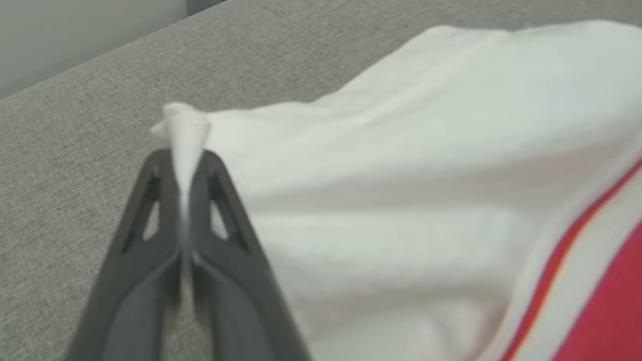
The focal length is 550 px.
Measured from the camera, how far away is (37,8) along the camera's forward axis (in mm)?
495

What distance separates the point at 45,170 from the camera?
20.9 cm

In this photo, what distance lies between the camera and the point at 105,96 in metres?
0.237

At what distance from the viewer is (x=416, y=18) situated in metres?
0.273

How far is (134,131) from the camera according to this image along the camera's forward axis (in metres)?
0.223

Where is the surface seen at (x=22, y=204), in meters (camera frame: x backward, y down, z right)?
(-0.199, 0.011, -0.116)

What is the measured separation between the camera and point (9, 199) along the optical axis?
200mm

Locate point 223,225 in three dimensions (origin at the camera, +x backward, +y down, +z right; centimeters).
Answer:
(-9.0, 0.7, -1.6)

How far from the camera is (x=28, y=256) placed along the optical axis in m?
0.186

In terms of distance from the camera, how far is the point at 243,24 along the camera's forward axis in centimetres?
27.2

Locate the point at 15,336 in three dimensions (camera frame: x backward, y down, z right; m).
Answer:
(-0.169, 0.052, -0.099)

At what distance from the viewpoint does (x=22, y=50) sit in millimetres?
516
